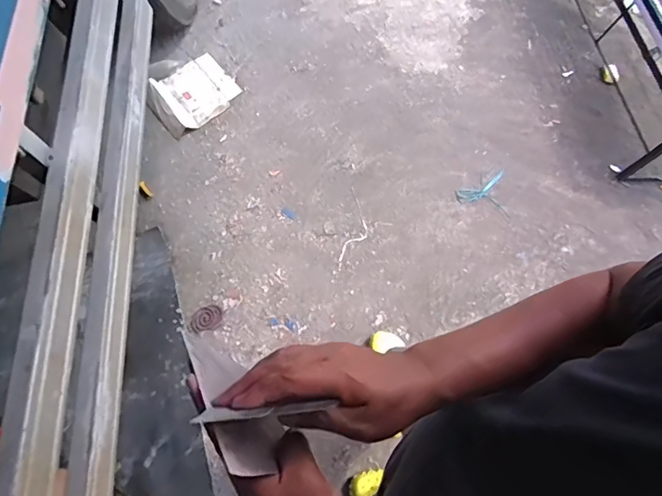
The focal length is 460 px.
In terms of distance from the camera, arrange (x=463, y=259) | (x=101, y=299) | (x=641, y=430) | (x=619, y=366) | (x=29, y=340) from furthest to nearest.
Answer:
(x=463, y=259) → (x=101, y=299) → (x=29, y=340) → (x=619, y=366) → (x=641, y=430)

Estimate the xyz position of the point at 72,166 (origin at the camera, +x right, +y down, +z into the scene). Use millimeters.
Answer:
(-548, -178, 1005)

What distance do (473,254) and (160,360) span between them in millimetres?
1127

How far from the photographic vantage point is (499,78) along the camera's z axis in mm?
1979

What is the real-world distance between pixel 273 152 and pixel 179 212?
43.0 centimetres

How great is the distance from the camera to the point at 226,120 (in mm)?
1928

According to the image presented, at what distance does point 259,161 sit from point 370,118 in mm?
489

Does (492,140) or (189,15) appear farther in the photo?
(189,15)

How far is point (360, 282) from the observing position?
1.62 metres

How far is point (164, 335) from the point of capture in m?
1.62

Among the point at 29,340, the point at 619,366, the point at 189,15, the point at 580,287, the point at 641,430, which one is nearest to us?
the point at 641,430

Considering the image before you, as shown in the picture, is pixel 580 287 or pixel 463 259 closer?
pixel 580 287

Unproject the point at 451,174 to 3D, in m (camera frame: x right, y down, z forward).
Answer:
(0.474, -0.293, 1.765)

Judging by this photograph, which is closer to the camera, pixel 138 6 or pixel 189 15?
pixel 138 6

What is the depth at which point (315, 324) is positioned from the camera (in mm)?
1566

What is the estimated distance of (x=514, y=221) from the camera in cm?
167.7

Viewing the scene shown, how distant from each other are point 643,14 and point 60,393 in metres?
2.08

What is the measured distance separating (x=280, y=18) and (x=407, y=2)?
23.87 inches

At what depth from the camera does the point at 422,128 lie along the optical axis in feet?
6.10

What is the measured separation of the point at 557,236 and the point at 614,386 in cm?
154.4

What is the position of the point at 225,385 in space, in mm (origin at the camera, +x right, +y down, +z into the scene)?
(-87, 113, 401)

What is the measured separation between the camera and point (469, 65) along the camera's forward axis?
79.14 inches

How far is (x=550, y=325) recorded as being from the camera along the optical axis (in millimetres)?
419
